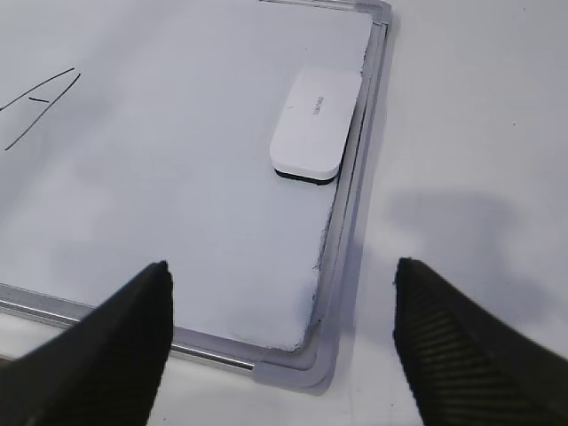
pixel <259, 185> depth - 0.378 m
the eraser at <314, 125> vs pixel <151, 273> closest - Pixel <151, 273>
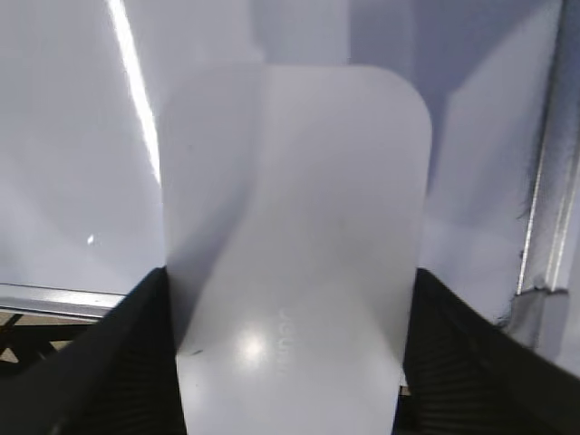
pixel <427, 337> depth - 0.097 m
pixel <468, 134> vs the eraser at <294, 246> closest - The eraser at <294, 246>
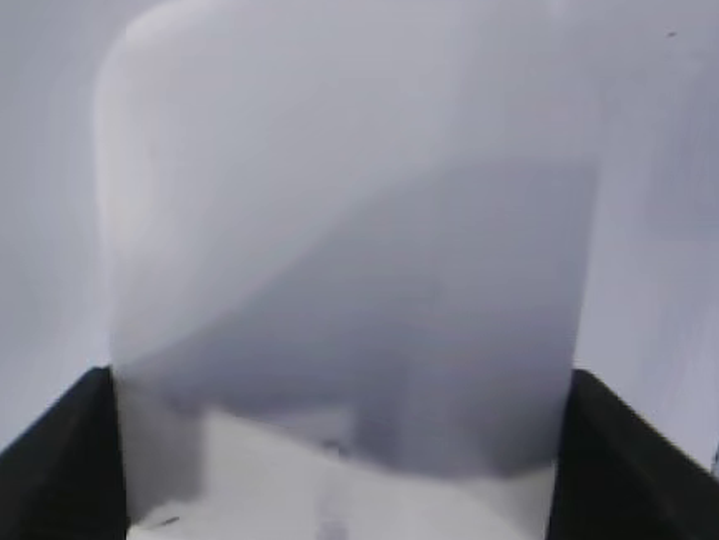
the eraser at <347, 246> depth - 0.102 m
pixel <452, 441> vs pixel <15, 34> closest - Pixel <452, 441>
